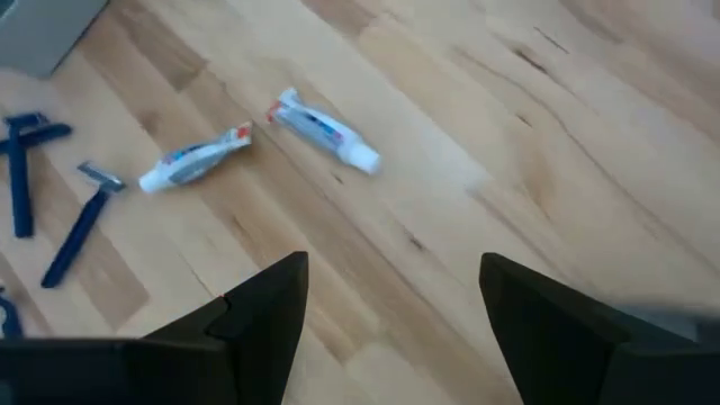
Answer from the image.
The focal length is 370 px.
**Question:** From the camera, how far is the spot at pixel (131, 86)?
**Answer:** around 32.6 cm

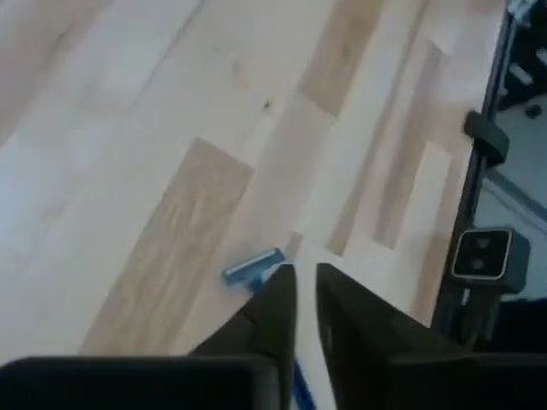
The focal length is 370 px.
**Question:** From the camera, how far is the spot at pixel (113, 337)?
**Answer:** around 20.7 cm

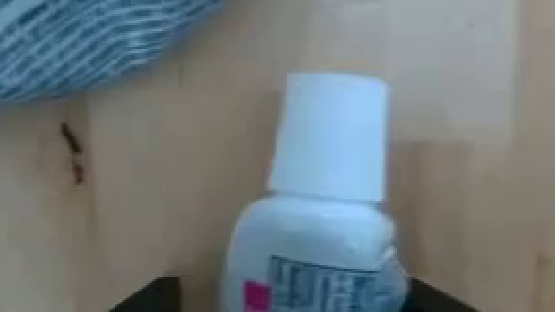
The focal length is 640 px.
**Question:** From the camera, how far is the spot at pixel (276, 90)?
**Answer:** around 10.5 cm

